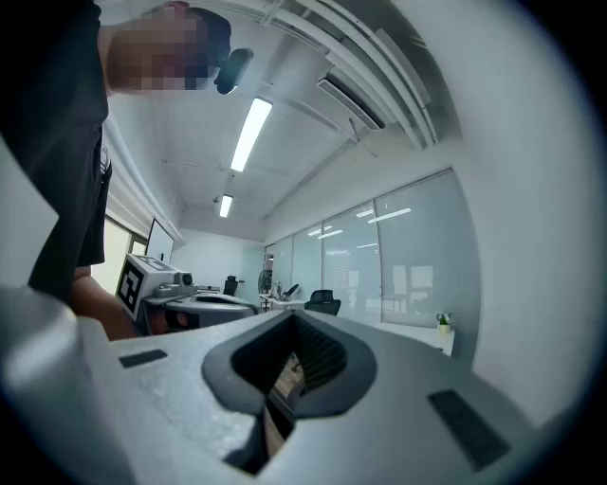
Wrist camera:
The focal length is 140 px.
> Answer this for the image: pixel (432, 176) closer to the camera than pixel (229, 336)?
Nope.
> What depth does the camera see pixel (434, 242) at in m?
1.22 m.
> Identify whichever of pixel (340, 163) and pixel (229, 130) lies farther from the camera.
Pixel (340, 163).
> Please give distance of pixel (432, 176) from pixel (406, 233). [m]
0.75 m.
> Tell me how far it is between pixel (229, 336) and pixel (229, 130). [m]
2.61 m.
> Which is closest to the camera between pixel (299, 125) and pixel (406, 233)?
Pixel (406, 233).
